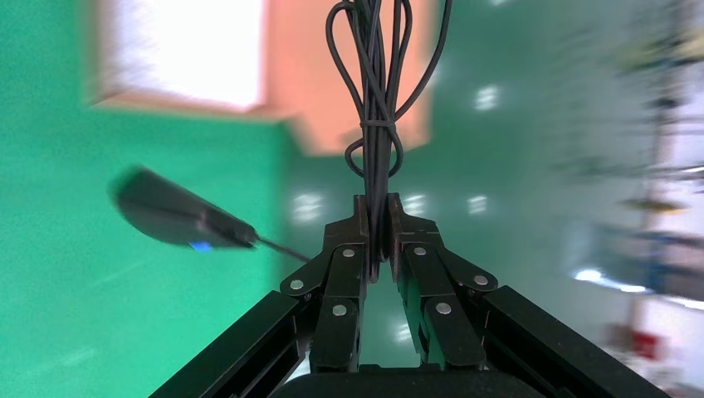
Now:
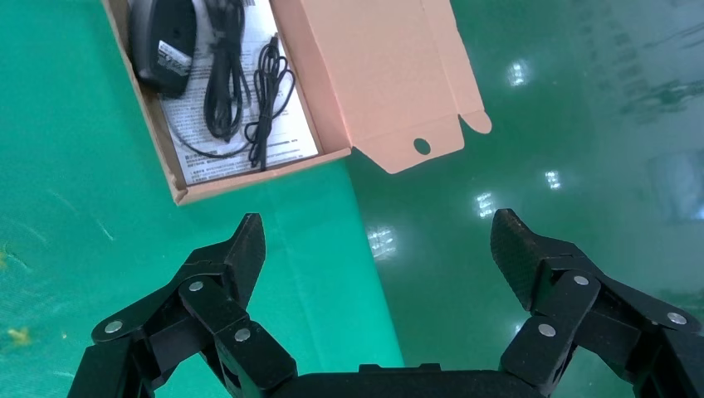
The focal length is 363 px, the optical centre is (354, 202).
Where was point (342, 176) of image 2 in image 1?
[282, 139]
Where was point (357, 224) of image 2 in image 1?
[281, 188]
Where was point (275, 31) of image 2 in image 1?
out of view
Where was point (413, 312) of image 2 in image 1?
hidden
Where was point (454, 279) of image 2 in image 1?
hidden
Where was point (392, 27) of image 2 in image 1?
hidden
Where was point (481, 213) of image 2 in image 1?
hidden
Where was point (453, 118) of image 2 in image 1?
hidden
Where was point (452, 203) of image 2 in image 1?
hidden
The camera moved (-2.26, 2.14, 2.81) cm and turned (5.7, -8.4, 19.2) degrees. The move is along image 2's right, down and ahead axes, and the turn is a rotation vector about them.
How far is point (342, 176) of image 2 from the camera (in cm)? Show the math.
In image 1: (282, 139)
Lens distortion: small
Without the rotation = (282, 139) rotated by (-5.7, 8.4, -19.2) degrees = (325, 194)
Shift in y = 194 - 176 = 18 px
Pixels from centre = 194 - 202 = -8 px
Depth = (focal length * move down - pixels from centre * move ahead) / shift = (363 * 2.14 - (-8) * 2.81) / 18 = (776.82 - (-22.48)) / 18 = 799.3 / 18 = 44.4 cm
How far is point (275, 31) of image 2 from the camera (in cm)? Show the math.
In image 1: out of view, so can't triangulate
Depth by eye ~ 42.0 cm
